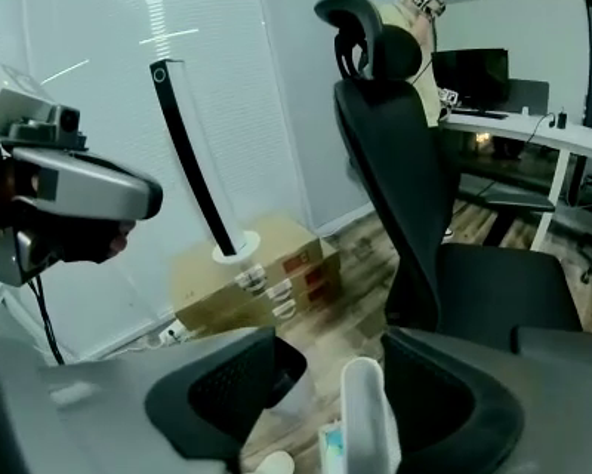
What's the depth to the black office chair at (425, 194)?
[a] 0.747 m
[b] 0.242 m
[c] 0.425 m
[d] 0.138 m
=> c
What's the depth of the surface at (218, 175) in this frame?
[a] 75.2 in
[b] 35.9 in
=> b
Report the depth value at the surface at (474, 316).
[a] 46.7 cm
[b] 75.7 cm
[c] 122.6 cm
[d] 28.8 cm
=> a
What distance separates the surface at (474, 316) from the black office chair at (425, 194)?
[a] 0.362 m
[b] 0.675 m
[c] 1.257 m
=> a
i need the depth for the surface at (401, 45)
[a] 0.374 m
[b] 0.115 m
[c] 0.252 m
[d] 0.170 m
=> a
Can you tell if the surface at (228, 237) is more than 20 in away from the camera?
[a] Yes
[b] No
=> a
